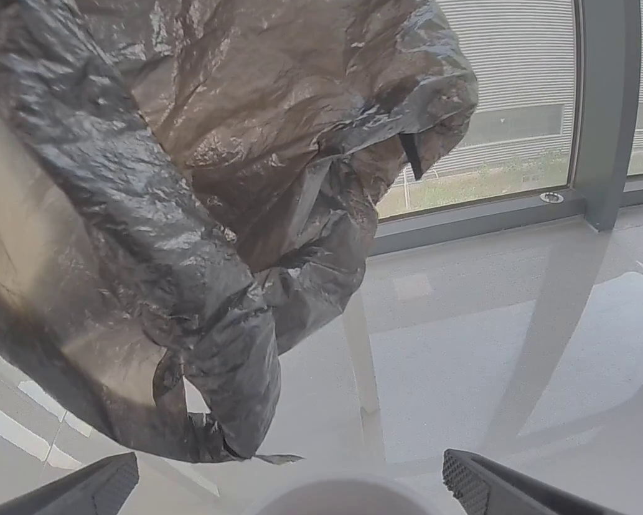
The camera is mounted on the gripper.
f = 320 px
the surface at column 495, row 472 depth estimate	6.8 cm.
the surface at column 538, row 197 camera range	87.0 cm.
camera depth of the surface at column 345, row 419	54.5 cm.
distance between the surface at column 345, row 419 and the surface at column 538, row 197	83.5 cm.
the surface at column 286, row 448 distance to camera	51.7 cm.
camera-to-surface at column 542, row 418 distance	45.5 cm.
